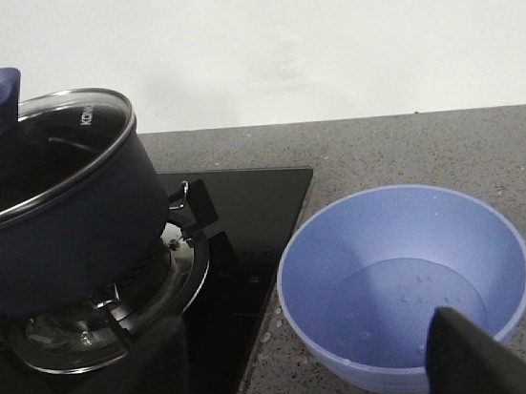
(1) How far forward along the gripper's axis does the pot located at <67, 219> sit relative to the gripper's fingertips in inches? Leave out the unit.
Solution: 6.6
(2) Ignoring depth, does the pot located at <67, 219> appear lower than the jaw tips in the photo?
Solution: no
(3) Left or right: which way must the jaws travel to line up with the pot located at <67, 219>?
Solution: left
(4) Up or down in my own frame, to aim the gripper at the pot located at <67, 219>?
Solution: down
